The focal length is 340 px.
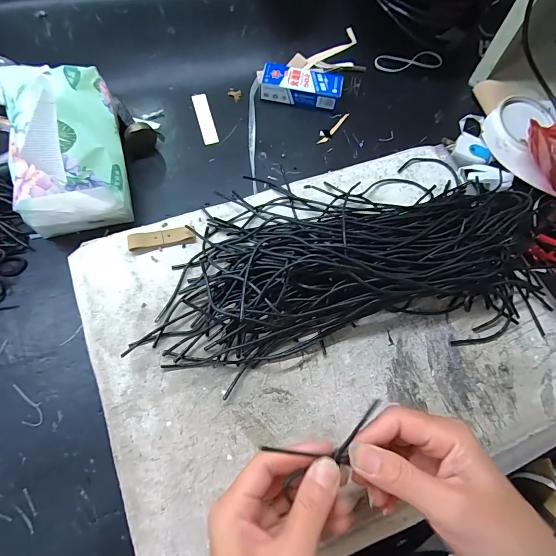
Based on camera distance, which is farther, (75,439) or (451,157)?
(451,157)

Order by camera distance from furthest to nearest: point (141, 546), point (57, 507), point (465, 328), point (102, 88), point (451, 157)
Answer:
1. point (451, 157)
2. point (102, 88)
3. point (465, 328)
4. point (57, 507)
5. point (141, 546)

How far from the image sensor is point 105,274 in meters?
0.311

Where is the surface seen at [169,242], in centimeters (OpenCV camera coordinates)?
(-10.3, -3.3, 32.3)

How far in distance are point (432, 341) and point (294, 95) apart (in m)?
0.345

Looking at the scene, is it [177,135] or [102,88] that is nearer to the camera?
[102,88]

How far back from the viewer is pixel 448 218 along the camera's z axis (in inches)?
12.69

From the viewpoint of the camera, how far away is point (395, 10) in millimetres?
452

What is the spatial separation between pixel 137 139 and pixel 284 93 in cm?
19.6

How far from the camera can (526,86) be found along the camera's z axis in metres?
0.467

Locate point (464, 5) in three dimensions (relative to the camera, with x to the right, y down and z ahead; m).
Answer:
(0.233, -0.340, 0.428)

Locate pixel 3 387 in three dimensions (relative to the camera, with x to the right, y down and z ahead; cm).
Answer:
(-23.2, 9.3, 29.0)

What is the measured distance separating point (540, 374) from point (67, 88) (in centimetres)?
48.5

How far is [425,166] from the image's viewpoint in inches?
15.31

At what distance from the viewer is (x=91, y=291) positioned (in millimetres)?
304

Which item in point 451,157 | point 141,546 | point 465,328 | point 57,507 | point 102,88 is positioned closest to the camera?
point 141,546

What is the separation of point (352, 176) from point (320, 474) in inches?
11.52

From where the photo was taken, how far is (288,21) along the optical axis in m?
0.478

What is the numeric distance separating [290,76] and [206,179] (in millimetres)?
181

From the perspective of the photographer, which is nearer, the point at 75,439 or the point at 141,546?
the point at 141,546

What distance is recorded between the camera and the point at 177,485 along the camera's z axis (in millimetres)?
246

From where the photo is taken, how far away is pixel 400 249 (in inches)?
11.89

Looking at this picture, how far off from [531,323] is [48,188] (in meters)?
0.446
